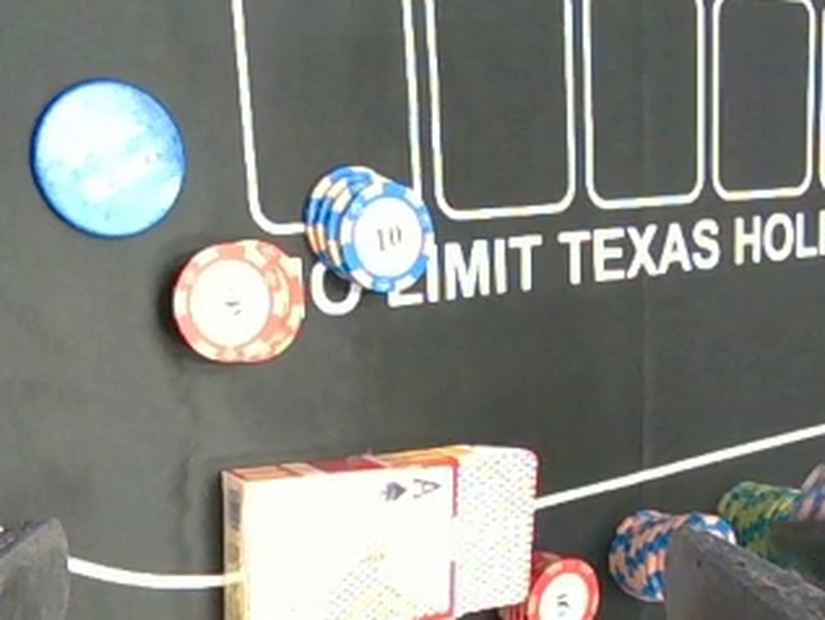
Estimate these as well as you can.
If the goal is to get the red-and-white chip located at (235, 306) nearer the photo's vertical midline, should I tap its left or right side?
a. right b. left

b. left

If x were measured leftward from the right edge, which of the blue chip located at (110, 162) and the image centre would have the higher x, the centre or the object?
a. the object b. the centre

a. the object

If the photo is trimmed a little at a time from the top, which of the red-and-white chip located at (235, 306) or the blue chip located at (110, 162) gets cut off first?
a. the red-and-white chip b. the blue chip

b. the blue chip

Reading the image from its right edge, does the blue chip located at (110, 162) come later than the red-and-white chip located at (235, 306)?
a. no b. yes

b. yes

